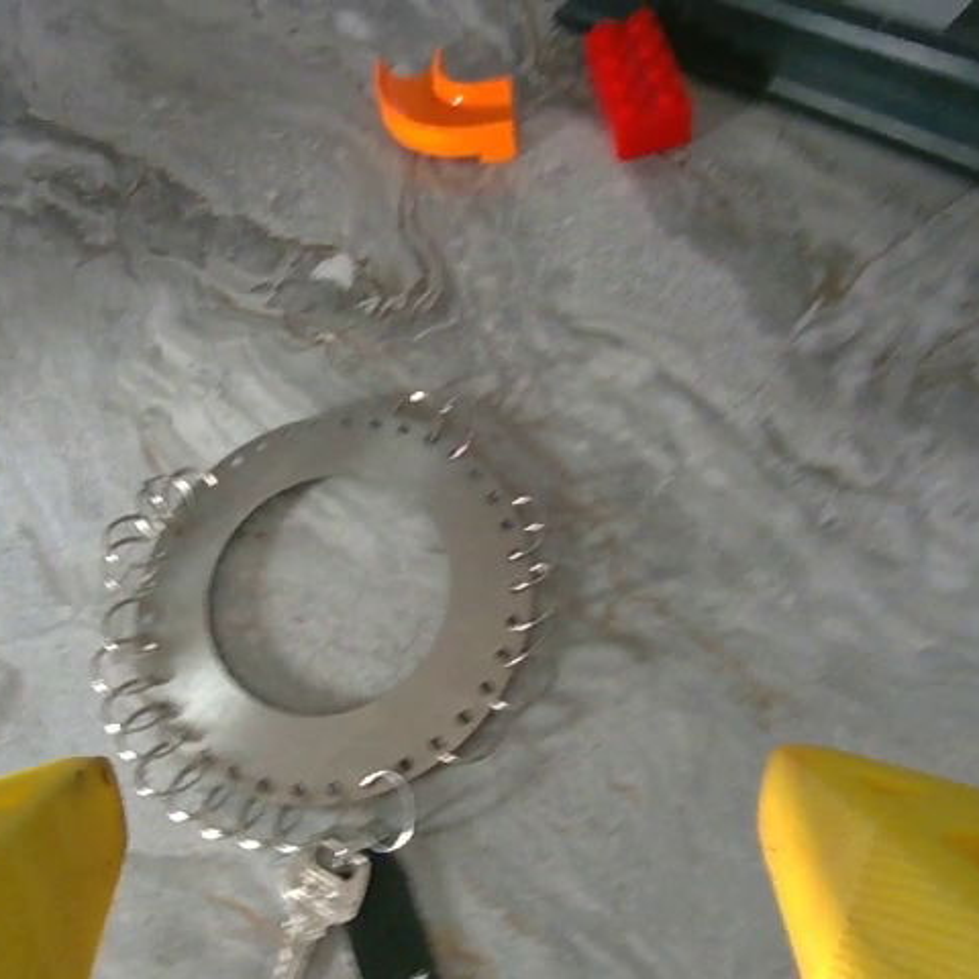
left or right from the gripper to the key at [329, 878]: left
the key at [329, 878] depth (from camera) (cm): 23.4
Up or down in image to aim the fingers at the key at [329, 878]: down
